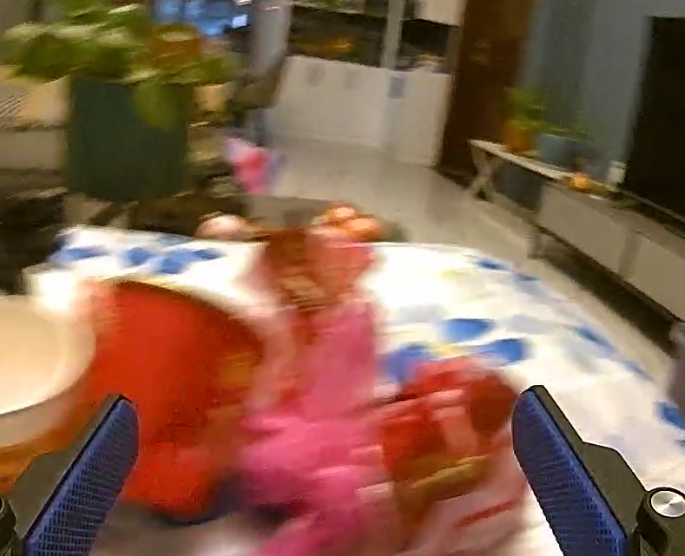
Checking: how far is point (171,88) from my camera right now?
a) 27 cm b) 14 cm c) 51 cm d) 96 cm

c) 51 cm

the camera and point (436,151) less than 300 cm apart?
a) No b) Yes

a) No

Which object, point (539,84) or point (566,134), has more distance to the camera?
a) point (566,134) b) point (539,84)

b) point (539,84)

